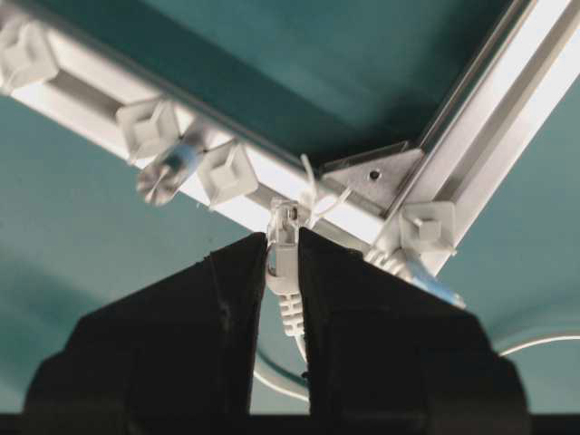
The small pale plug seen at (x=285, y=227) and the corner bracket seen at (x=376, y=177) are 8 cm apart.
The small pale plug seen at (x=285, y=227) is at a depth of 16 cm.
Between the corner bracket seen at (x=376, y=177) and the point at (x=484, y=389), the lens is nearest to the point at (x=484, y=389).
